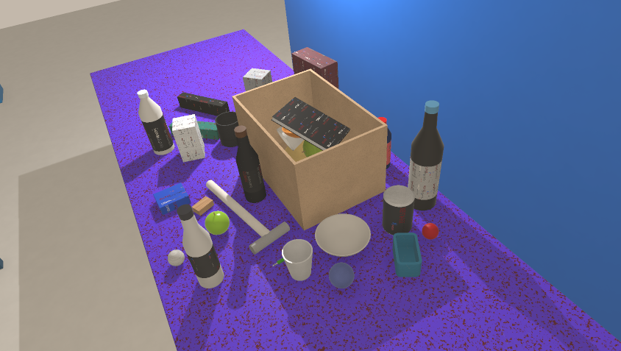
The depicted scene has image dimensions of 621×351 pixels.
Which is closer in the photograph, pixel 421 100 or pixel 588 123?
pixel 588 123

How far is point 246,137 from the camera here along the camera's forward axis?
3.541 feet

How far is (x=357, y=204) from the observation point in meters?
1.158

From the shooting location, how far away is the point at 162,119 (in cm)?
135.6

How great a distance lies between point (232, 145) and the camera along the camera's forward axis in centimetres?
140.6

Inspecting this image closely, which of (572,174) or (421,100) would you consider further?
(421,100)

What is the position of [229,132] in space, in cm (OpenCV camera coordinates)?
(-25.9, -13.9, 137.2)

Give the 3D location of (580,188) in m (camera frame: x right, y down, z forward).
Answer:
(0.670, 0.033, 1.063)

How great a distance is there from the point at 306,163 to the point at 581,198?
0.698 m

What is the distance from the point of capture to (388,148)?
3.971 ft

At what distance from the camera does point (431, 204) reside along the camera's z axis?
1113 mm

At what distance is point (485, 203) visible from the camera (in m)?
1.401

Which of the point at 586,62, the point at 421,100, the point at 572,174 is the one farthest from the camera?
the point at 421,100

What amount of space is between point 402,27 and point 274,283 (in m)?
0.960

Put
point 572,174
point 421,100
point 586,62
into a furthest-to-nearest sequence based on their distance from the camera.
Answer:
point 421,100, point 572,174, point 586,62

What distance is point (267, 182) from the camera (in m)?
1.252

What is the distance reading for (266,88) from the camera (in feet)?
4.126

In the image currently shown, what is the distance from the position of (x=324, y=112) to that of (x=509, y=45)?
53.5cm

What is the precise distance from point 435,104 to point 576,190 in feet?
1.494

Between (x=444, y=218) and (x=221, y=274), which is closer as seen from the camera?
(x=221, y=274)

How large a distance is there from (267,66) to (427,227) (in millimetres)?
1103

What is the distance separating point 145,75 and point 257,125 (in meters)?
1.018

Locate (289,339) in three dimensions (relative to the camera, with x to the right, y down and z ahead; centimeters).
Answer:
(-4.3, 33.8, 88.2)
